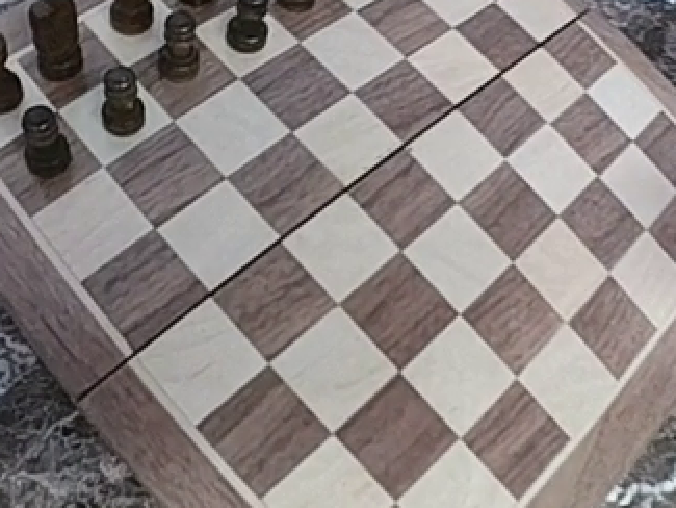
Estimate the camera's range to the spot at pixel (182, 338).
approx. 21.9 cm
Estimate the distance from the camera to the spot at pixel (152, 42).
approx. 25.9 cm
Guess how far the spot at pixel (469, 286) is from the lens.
approx. 24.8 cm
